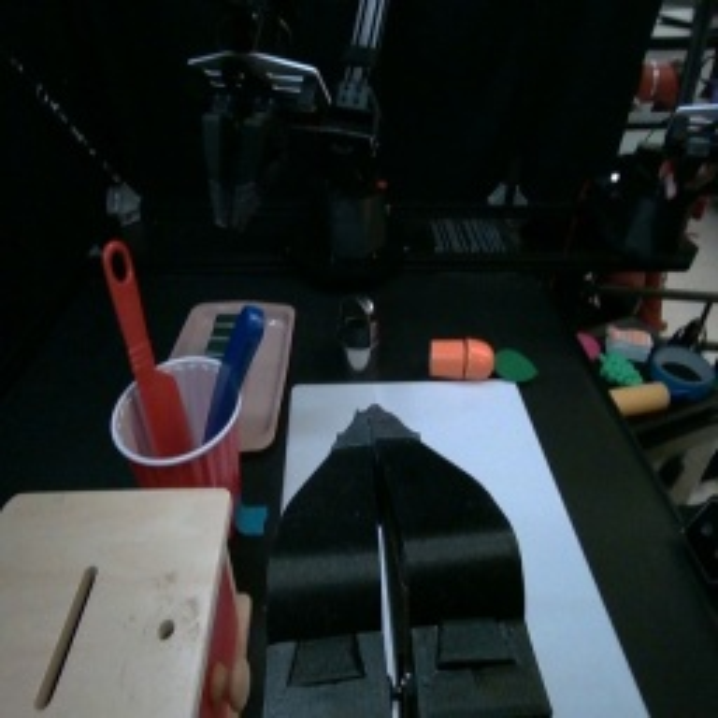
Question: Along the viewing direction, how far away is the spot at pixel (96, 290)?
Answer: 0.570 meters

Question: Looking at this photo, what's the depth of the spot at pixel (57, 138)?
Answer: 0.535 meters

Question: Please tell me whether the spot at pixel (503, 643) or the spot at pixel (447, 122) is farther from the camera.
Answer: the spot at pixel (447, 122)

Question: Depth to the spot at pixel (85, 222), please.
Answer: 0.587 meters

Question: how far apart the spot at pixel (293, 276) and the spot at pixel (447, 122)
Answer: 0.270 meters

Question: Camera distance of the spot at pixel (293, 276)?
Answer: 0.570 meters

